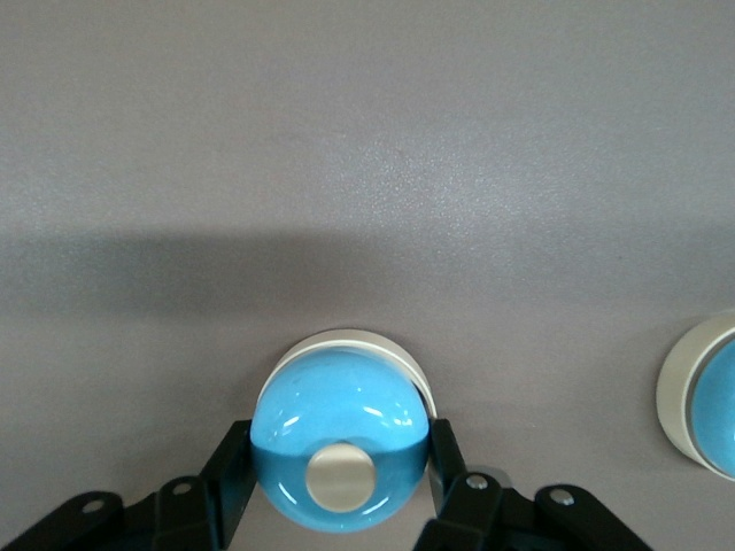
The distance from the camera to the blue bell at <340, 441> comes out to 126 mm.
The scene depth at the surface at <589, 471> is 174 mm.
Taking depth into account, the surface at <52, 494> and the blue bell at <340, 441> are 121 mm apart.
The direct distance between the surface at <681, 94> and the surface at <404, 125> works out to 103 mm.
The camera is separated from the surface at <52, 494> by 164 mm.
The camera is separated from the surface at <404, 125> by 158 mm.
